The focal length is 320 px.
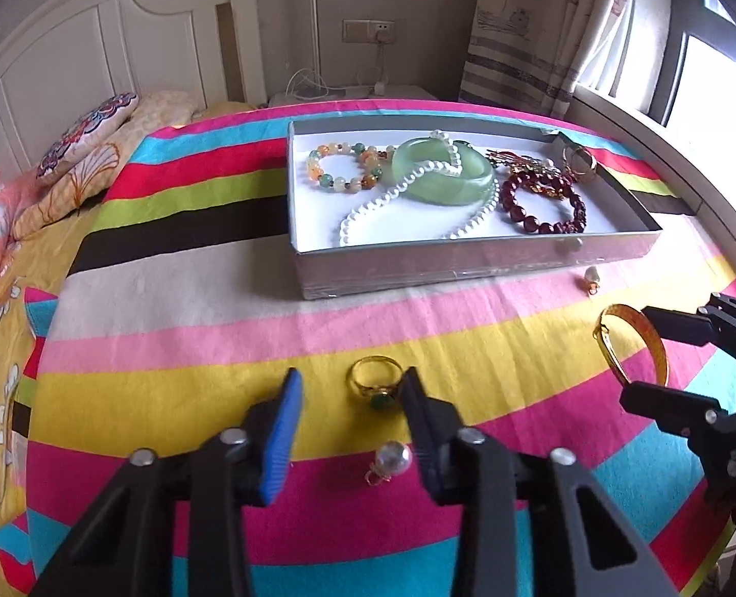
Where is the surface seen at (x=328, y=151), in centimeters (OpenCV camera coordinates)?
(-3.2, -12.2, 24.0)

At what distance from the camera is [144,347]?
0.133 m

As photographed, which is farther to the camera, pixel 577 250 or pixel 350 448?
pixel 577 250

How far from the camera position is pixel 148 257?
17.3cm

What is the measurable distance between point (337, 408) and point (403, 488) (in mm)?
43

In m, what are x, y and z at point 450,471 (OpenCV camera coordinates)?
(0.022, 0.045, 0.071)

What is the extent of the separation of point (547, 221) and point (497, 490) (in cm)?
20.8

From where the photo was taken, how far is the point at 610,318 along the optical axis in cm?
15.6

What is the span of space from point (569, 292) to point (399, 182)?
0.430 ft

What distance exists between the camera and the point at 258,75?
75.7 cm

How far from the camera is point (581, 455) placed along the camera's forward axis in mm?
108

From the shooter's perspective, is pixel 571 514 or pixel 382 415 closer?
pixel 571 514

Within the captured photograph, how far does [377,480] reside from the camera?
0.104 meters

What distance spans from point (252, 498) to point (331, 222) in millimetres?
158

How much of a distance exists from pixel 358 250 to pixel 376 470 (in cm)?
8.8

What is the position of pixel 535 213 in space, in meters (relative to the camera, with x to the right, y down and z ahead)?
(0.128, -0.065, 0.211)

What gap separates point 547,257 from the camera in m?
0.163

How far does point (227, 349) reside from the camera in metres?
0.137

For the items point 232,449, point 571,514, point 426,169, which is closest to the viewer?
point 571,514

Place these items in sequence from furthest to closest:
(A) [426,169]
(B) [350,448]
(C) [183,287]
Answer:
(A) [426,169]
(C) [183,287]
(B) [350,448]

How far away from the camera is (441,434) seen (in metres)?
0.081

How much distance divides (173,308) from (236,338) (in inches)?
1.83

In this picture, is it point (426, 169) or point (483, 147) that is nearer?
point (426, 169)
